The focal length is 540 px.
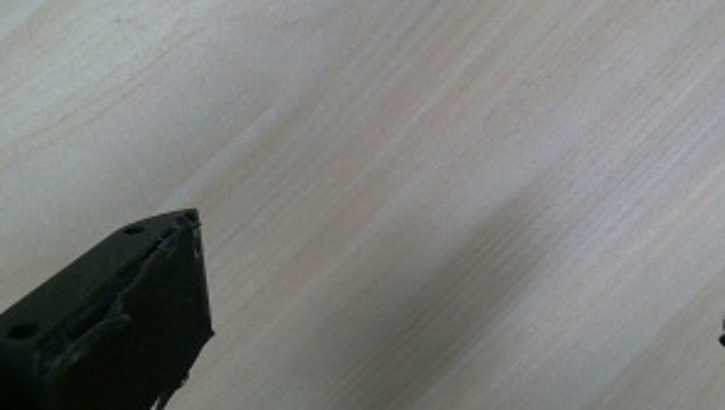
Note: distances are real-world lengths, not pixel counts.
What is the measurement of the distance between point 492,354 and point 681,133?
0.085 meters

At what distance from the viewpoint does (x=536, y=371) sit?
5.86 inches

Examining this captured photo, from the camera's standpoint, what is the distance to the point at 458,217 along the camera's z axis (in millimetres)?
149

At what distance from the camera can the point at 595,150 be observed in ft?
0.482

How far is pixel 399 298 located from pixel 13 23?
5.00 inches

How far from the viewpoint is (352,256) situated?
0.150 meters

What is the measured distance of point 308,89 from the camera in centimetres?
14.9

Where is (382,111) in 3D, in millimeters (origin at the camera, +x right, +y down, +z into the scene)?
(6, -26, 148)

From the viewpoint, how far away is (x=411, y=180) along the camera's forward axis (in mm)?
149

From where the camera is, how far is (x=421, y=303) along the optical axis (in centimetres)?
15.0

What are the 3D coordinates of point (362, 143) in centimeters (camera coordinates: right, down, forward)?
(0.0, -1.7, 14.9)

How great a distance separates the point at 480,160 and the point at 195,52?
8.3 centimetres

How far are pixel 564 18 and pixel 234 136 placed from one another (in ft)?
0.322

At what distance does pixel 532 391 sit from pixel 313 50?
11.4 cm

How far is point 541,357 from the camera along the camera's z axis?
0.149 metres

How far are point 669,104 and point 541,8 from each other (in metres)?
0.047

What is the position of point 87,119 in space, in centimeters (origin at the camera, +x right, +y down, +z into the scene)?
(-7.3, -2.3, 15.1)

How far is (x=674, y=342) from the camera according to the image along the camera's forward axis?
0.484 ft
